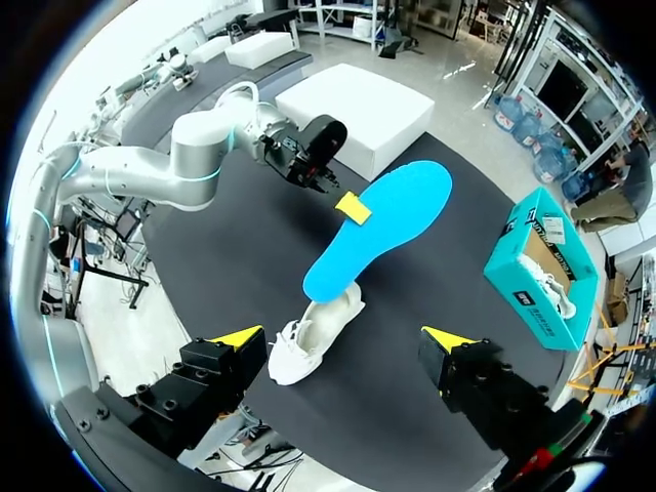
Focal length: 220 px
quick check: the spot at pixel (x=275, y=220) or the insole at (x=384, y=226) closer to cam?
the insole at (x=384, y=226)

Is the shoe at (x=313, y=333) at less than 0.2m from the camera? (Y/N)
N

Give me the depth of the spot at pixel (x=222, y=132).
0.252m

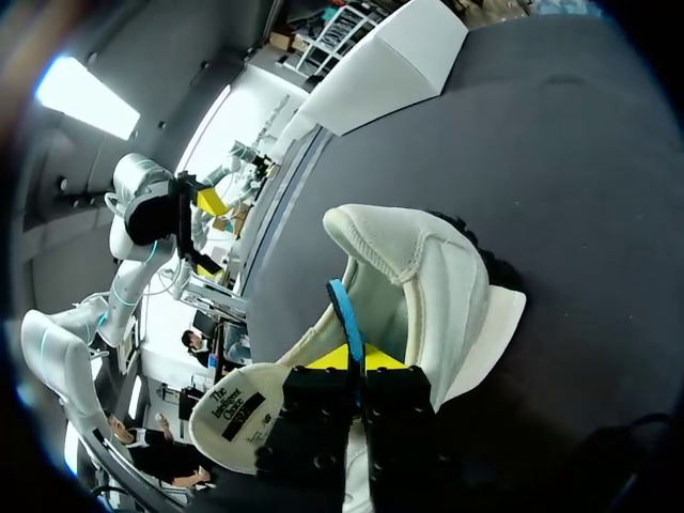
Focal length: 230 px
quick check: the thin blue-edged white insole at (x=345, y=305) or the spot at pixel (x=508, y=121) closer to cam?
the thin blue-edged white insole at (x=345, y=305)

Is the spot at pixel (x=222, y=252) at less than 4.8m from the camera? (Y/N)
Y

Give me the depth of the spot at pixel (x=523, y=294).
0.114m

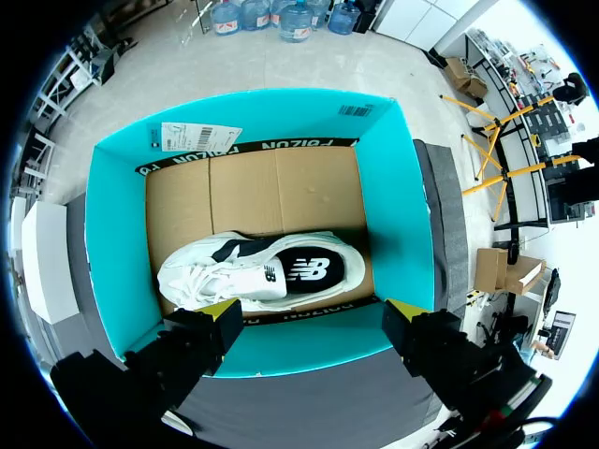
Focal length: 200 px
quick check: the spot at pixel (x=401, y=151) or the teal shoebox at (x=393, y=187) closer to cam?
the spot at pixel (x=401, y=151)

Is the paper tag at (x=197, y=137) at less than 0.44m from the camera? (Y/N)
Y

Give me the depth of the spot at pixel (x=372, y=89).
1.240m

